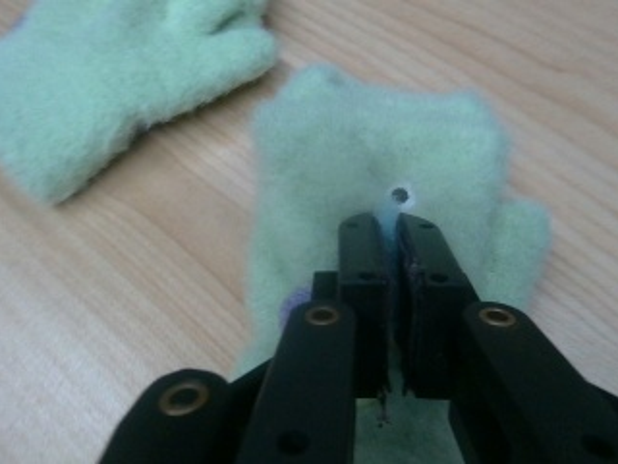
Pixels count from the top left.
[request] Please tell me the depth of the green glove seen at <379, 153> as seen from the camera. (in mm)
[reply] 114 millimetres
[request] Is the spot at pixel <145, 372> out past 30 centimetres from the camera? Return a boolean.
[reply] False
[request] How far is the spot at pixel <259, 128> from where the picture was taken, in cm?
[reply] 12.8 centimetres
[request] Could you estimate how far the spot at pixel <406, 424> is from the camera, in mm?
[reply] 85 millimetres
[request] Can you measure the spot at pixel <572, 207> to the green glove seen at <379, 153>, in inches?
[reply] 2.6 inches
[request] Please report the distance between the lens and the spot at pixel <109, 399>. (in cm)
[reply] 10.8 centimetres
